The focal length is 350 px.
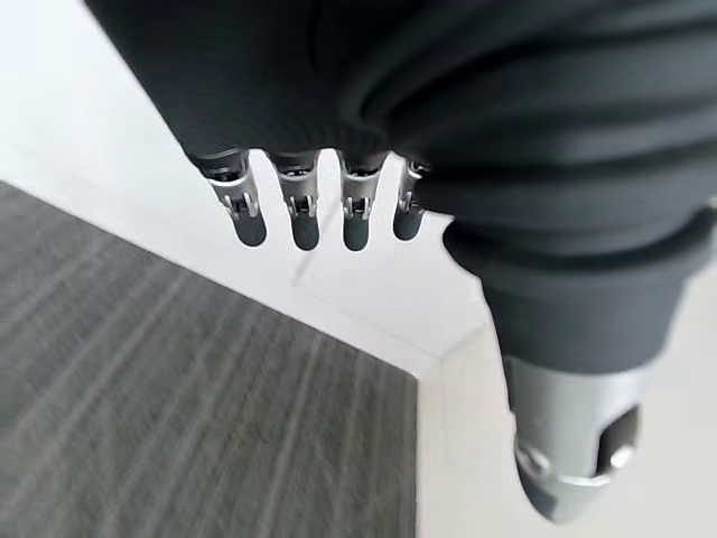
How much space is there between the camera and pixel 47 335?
54.3 centimetres

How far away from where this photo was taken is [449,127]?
0.057 m

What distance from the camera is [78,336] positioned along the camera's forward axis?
1.838ft

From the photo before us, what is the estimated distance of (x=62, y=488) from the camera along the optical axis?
0.446 metres

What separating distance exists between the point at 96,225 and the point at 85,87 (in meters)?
0.265

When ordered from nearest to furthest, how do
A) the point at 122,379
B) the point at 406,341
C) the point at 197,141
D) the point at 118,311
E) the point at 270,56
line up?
the point at 270,56
the point at 197,141
the point at 122,379
the point at 118,311
the point at 406,341

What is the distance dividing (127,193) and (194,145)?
786 mm

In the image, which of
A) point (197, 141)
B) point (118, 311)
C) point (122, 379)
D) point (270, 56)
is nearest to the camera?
point (270, 56)

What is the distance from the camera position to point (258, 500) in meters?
0.529

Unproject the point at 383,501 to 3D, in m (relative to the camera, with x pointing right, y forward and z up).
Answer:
(0.032, 0.609, -0.368)

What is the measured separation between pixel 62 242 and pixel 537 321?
32.65 inches

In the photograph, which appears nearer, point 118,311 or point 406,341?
point 118,311

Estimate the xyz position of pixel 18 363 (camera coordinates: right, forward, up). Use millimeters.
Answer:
(-507, 506, -107)

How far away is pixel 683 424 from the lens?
35.3 centimetres

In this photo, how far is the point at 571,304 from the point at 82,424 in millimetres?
643

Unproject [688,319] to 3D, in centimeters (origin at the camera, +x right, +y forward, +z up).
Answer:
(36.5, 39.3, -3.4)

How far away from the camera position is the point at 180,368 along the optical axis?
0.594 meters

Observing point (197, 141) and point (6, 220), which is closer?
point (197, 141)

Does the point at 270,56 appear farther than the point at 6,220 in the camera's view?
No

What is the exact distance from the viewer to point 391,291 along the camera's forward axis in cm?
74.8

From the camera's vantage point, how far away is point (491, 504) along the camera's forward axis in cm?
53.7

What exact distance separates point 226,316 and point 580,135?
2.327 feet

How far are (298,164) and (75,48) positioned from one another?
662 millimetres
